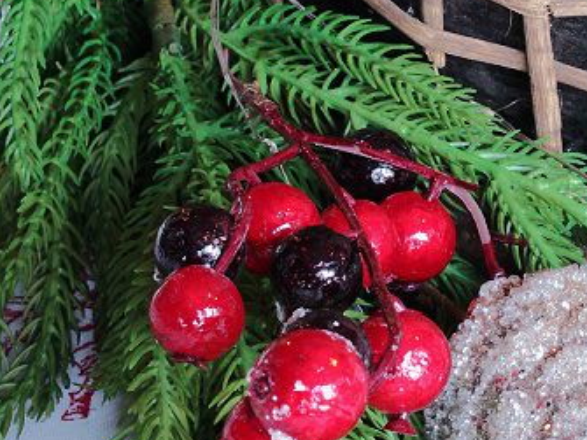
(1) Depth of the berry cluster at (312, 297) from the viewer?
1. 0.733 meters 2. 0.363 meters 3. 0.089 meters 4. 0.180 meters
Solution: 2
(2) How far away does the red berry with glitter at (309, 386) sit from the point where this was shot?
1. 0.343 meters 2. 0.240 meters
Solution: 1
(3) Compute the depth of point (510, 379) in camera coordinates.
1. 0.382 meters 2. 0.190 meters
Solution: 1
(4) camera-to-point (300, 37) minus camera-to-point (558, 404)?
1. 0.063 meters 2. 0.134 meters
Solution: 1
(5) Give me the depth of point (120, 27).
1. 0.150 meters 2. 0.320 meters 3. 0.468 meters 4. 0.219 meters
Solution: 3
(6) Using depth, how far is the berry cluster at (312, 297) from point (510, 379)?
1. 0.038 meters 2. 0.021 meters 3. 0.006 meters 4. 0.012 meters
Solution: 1
